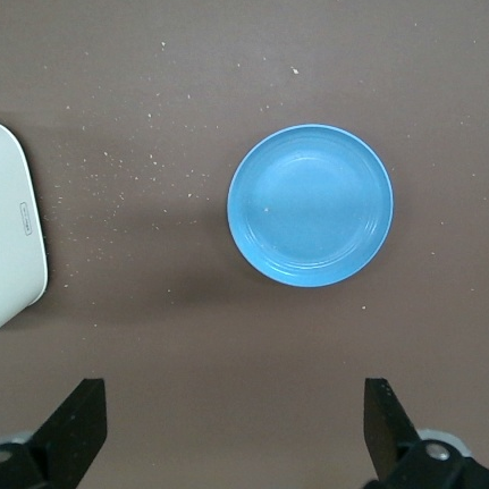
How far is it, along the gripper's heading, from the fingertips to the blue plate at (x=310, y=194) (mm)? A rough figure will do. Answer: About 381 millimeters
How much should the claw move across and up or down to aim at the blue plate (mm)? A rough figure will do. Answer: Right 65 millimeters and up 62 millimeters
